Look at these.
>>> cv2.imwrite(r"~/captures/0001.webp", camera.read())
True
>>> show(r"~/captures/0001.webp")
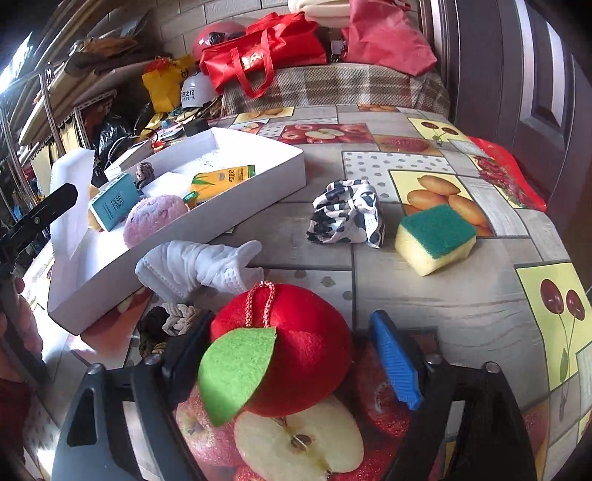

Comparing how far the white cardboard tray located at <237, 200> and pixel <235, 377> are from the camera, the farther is the white cardboard tray located at <237, 200>.
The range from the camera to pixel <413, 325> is 12.3 centimeters.
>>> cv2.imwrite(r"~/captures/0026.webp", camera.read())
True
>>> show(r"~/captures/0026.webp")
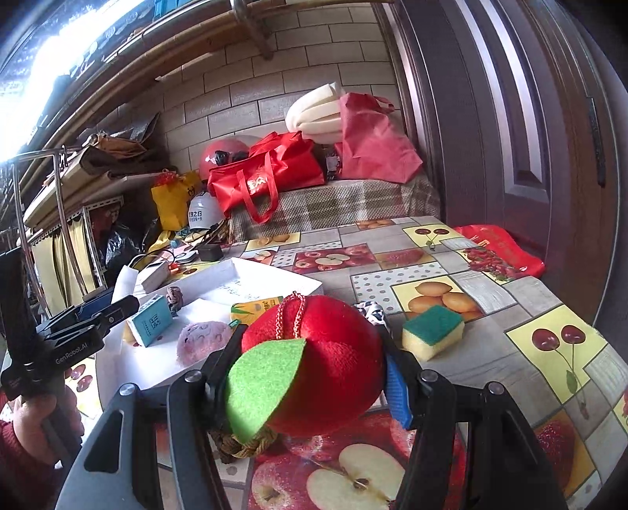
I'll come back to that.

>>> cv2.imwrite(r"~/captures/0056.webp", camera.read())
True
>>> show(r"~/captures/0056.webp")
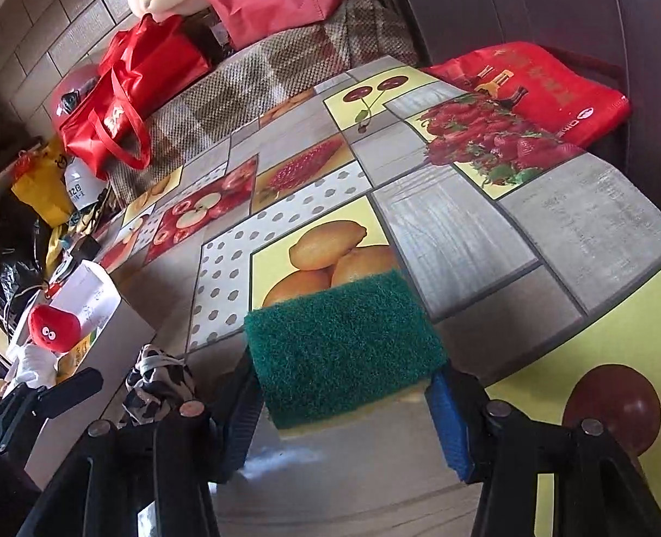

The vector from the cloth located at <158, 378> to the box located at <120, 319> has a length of 9.4 centimeters.
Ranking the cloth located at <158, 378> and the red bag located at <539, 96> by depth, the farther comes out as the red bag.
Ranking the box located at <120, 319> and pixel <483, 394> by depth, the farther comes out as the box located at <120, 319>.
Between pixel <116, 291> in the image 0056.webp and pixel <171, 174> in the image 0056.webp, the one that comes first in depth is pixel <116, 291> in the image 0056.webp.
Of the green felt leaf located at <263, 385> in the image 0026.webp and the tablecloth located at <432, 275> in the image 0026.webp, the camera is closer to the green felt leaf.
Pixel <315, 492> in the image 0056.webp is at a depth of 11.3 centimeters.
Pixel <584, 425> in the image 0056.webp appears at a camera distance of 6.1 centimeters.
